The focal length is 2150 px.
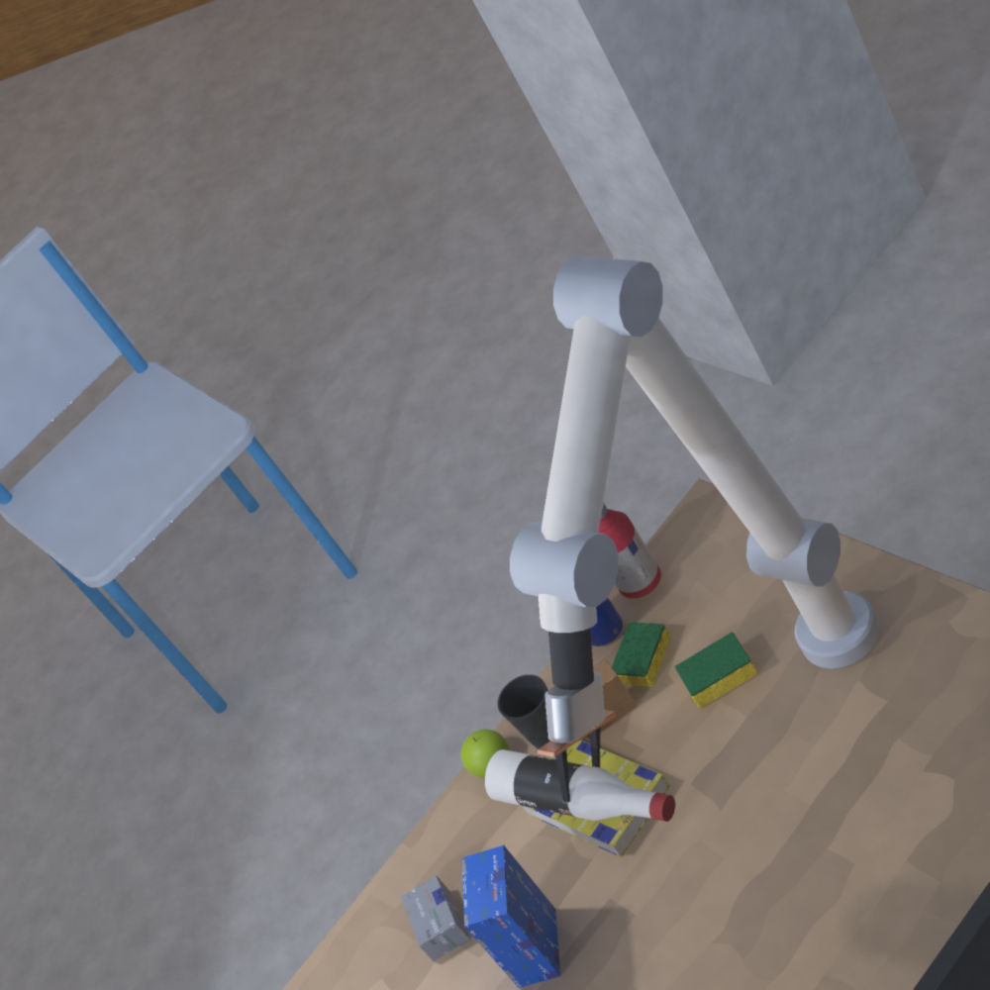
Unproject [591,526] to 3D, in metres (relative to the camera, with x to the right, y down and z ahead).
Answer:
(0.107, 0.034, 2.376)

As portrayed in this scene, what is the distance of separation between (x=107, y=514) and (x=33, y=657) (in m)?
0.697

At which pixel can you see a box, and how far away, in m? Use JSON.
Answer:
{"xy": [510, 917], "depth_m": 2.638}

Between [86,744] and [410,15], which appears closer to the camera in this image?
[86,744]

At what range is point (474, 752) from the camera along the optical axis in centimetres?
296.3

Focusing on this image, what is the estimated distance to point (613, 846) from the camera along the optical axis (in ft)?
9.187

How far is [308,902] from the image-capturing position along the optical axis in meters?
3.898

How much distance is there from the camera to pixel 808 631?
2.880m

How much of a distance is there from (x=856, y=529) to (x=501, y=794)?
156.3 centimetres

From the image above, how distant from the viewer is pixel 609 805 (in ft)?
7.983

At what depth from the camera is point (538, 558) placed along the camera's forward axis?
2.374m

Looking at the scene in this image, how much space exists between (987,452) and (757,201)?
636 millimetres

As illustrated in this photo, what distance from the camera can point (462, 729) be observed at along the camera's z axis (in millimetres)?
4005

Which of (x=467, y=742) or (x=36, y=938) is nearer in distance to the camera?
(x=467, y=742)

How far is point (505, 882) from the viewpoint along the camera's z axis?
8.738 ft

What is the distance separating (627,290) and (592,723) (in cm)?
49.8

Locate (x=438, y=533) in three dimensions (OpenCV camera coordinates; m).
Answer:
(-0.116, 0.078, 4.376)

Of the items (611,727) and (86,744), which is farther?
(86,744)

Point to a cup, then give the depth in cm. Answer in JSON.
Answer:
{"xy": [526, 708], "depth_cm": 298.3}
